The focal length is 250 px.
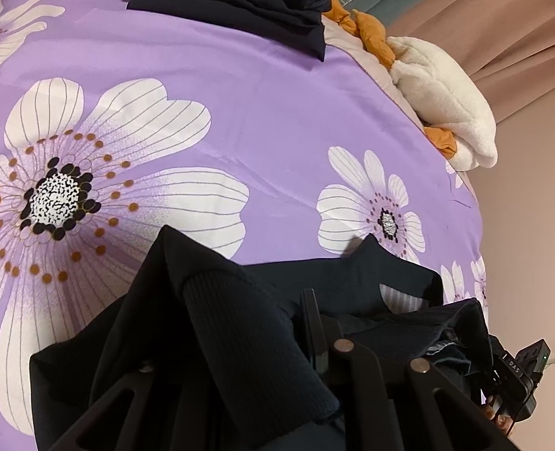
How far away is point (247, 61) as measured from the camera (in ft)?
0.801

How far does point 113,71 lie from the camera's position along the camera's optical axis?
0.140 metres

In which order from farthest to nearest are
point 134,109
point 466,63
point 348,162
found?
1. point 466,63
2. point 348,162
3. point 134,109

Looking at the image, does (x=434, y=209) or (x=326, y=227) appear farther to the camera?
(x=434, y=209)

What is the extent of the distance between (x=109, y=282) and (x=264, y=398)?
9.9 centimetres

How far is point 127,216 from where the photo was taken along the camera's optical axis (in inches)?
4.80

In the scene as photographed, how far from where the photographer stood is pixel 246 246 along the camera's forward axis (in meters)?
0.164

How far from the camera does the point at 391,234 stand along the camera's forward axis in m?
0.287

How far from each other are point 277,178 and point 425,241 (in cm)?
29.0

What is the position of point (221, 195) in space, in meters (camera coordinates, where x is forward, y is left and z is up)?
(0.165, 0.038, 0.020)

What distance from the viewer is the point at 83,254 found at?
0.099 meters

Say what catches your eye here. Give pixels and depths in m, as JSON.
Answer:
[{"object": "ribbed knit cuff", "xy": [253, 359], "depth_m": 0.059}, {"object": "big dark navy jacket", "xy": [371, 270], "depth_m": 0.213}, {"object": "pointed collar", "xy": [371, 249], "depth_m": 0.218}]

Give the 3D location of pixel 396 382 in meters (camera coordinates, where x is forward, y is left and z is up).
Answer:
(0.062, -0.038, -0.051)

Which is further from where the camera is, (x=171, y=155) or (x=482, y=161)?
(x=482, y=161)

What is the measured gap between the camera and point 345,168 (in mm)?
276

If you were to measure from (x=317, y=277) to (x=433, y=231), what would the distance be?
345 millimetres

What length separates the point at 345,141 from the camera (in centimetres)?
30.4

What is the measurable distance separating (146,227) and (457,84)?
69.0cm
